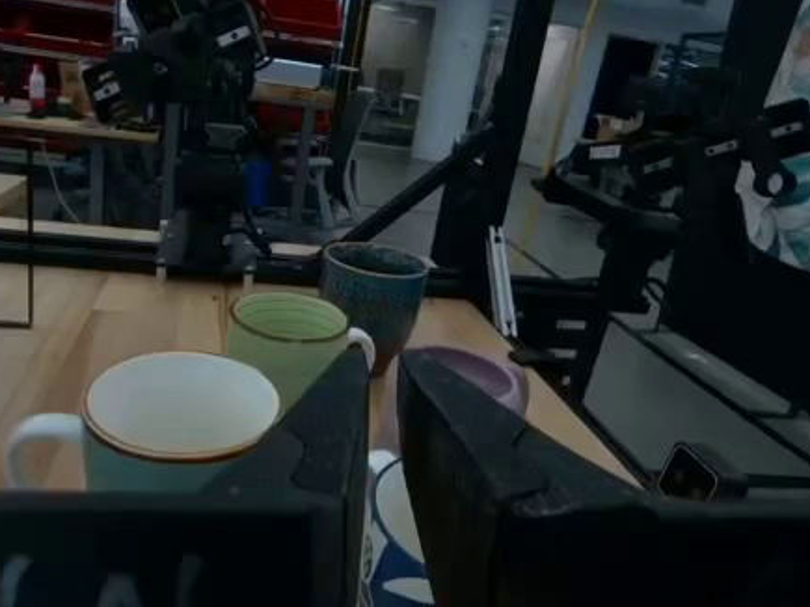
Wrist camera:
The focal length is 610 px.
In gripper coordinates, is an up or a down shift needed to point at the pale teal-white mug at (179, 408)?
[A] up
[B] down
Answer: B
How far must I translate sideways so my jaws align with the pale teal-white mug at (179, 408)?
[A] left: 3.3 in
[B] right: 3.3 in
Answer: A
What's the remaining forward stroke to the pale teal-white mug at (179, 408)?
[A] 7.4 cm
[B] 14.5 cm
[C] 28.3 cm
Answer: B
